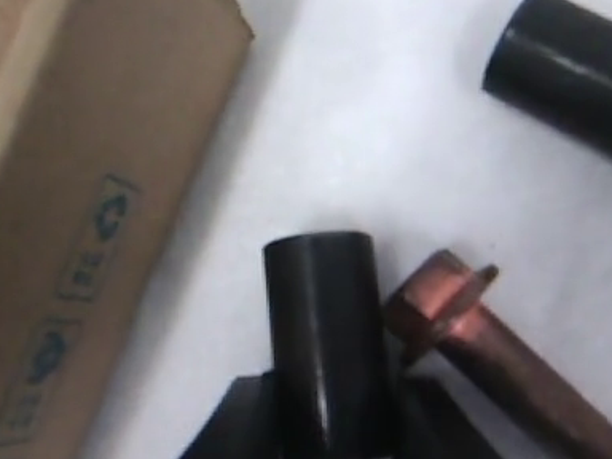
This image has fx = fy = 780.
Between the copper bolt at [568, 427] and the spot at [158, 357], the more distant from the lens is the spot at [158, 357].
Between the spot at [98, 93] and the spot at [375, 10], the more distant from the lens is the spot at [375, 10].
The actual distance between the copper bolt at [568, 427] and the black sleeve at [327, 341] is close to 0.034m.
